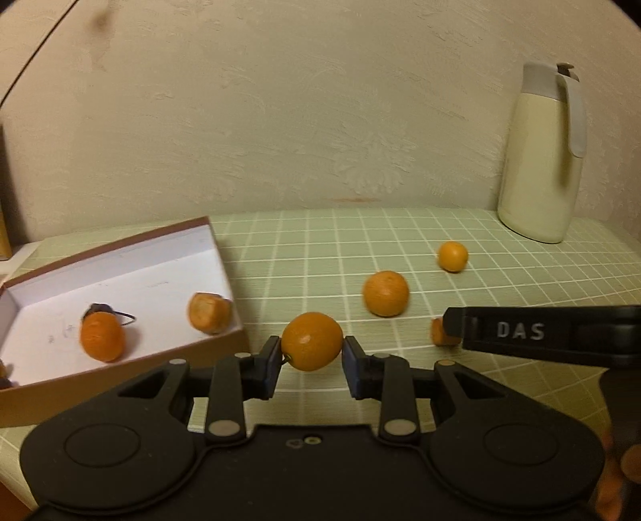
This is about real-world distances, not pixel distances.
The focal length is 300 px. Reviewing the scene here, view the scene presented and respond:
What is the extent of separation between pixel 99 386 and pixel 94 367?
0.219ft

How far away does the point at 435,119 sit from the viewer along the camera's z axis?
0.392 metres

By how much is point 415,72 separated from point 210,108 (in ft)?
1.022

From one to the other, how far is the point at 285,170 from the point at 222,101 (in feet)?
0.483

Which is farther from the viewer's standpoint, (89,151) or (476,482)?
(89,151)

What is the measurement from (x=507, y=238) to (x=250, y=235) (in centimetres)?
36.2

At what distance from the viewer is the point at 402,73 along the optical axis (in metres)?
0.355

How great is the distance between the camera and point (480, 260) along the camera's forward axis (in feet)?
1.039

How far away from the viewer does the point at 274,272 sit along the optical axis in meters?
0.313

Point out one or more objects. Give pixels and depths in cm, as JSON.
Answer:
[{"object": "smaller orange fruit", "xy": [453, 257], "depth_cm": 28.6}, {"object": "small oval orange fruit", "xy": [311, 347], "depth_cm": 14.1}, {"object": "pale green grid-patterned tablecloth", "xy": [321, 249], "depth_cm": 35.0}, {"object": "textured pale wall", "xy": [281, 120], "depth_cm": 39.8}, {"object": "round orange fruit", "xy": [386, 293], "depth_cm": 23.4}]

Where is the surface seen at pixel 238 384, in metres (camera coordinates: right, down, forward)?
(-0.022, 0.034, 0.082)

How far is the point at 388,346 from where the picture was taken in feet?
0.727

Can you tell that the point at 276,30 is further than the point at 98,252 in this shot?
Yes

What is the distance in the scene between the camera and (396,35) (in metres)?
0.321

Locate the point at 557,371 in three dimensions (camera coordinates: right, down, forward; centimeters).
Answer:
(19.9, 8.2, 17.4)

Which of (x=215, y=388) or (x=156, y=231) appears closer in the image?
(x=215, y=388)

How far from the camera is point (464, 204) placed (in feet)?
1.535

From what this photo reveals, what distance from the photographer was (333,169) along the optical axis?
440 mm
